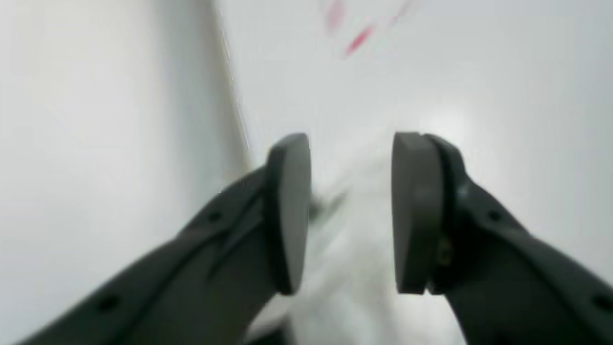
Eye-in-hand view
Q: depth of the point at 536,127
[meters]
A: ~0.222m
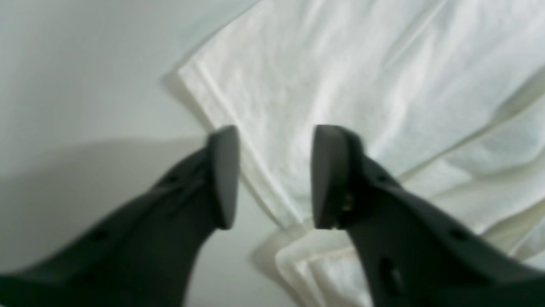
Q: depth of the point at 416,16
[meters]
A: ~0.150m
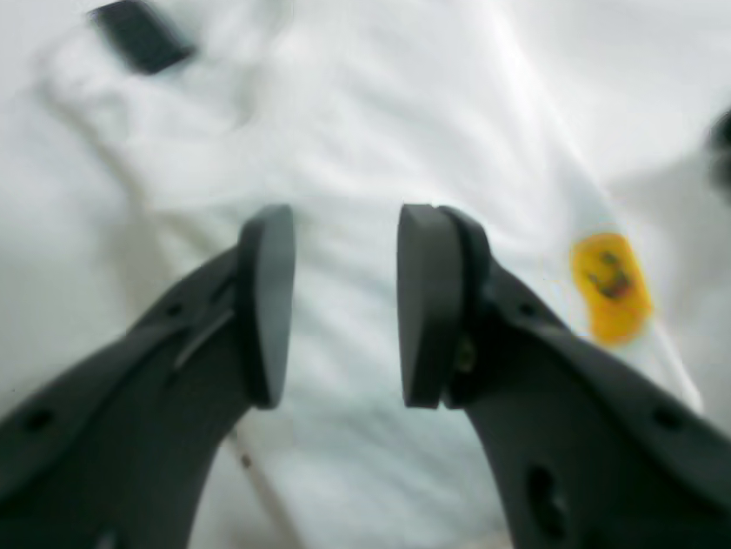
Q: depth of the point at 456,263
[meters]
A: ~0.089m
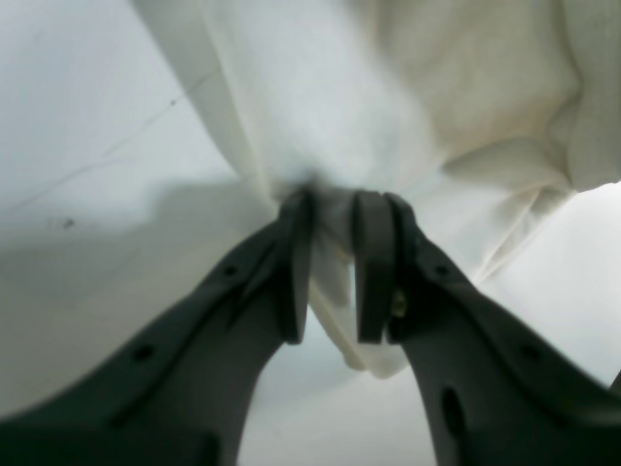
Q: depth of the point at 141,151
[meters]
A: ~0.103m
